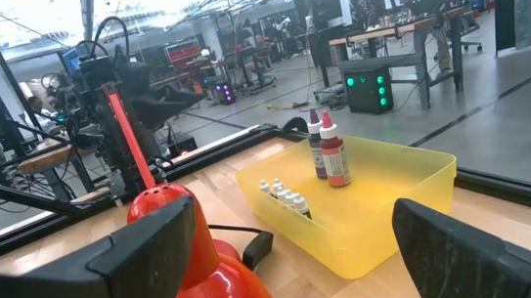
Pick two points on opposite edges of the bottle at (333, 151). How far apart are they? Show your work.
True size ≈ 12.1 cm
Endpoints: (324, 110), (341, 186)
Size in pixels = √((341 - 324)² + (186 - 110)²) = 78 px
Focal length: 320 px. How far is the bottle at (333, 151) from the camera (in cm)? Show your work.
Distance from the camera = focal length · true size / size in pixels = 320 · 12.1 / 78 = 49.6 cm
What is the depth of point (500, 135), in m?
2.215
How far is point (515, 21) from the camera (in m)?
3.604
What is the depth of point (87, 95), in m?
0.593
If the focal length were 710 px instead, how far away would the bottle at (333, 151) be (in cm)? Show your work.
Distance from the camera = focal length · true size / size in pixels = 710 · 12.1 / 78 = 110.1 cm
